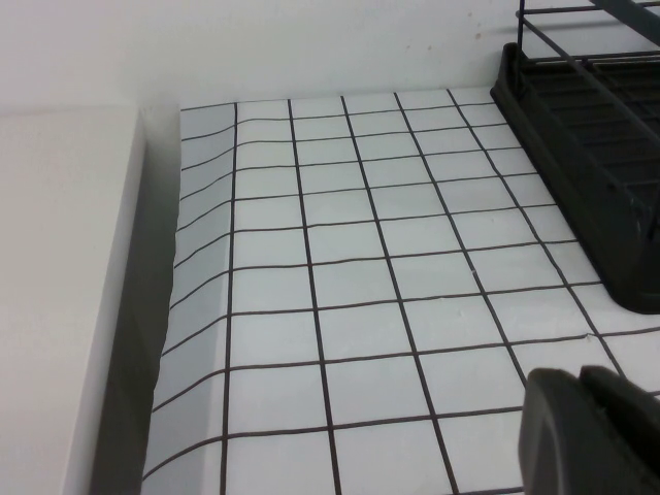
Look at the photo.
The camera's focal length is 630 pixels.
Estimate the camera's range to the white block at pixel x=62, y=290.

The camera is 15.0 inches from the white block at pixel x=62, y=290.

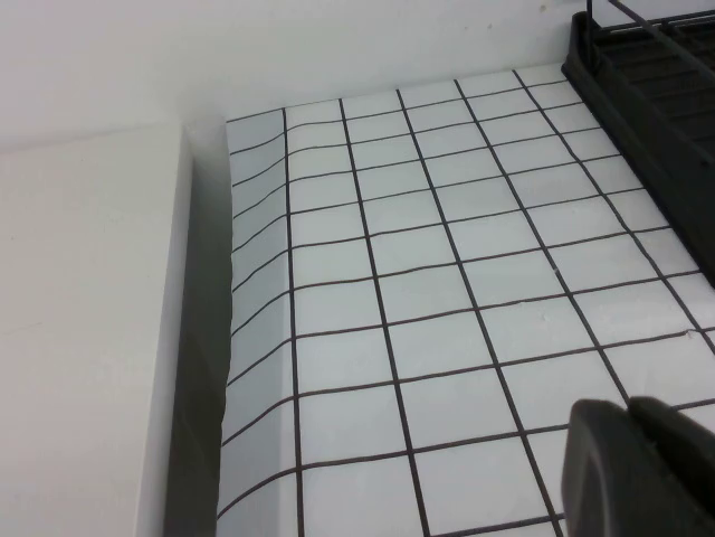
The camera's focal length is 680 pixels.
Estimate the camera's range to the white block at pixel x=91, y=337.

The camera is 15.2 inches from the white block at pixel x=91, y=337.

